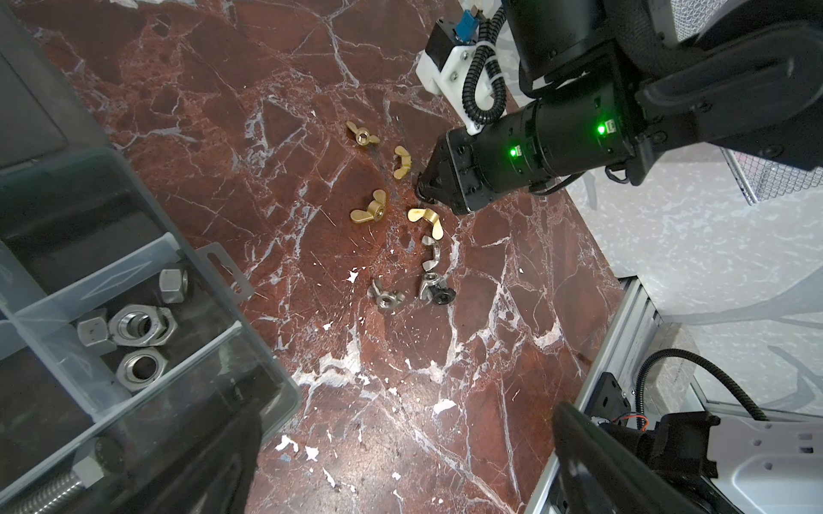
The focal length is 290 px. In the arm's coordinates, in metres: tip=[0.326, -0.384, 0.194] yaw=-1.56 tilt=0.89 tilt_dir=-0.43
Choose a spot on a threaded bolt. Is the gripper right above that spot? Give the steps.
Threaded bolt: at (88, 463)
Spot straight below the gripper: (307, 382)
Offset right in the picture ~ -0.117 m
Offset up in the picture ~ -0.033 m
Picture right, in the arm's axes = (cos(yaw), sin(yaw)) = (cos(-1.56), sin(-1.56)) = (0.011, -1.000)
Picture up, in the arm's axes = (-sin(yaw), cos(yaw)) = (1.000, 0.011)
Move = offset right * picture right + offset up * picture up = -0.117 * (0.011, -1.000) + (-0.033) * (1.000, 0.011) = (-0.034, 0.117) m
Goal = tip + move = (0.326, -0.384) + (-0.034, 0.117) = (0.292, -0.267) m
Length of the move = sqrt((-0.034)**2 + 0.117**2) = 0.122 m
Lined up (within 0.02 m)? 0.122 >= 0.02, so no
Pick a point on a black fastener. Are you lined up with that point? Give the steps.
Black fastener: at (443, 297)
Spot straight below the gripper: (307, 382)
Offset right in the picture ~ 0.138 m
Offset up in the picture ~ 0.077 m
Picture right, in the arm's axes = (cos(yaw), sin(yaw)) = (cos(-1.56), sin(-1.56)) = (0.011, -1.000)
Picture up, in the arm's axes = (-sin(yaw), cos(yaw)) = (1.000, 0.011)
Move = offset right * picture right + offset up * picture up = 0.138 * (0.011, -1.000) + 0.077 * (1.000, 0.011) = (0.079, -0.137) m
Goal = tip + move = (0.326, -0.384) + (0.079, -0.137) = (0.405, -0.521) m
Length of the move = sqrt(0.079**2 + (-0.137)**2) = 0.158 m
Lined up (within 0.02 m)? 0.158 >= 0.02, so no
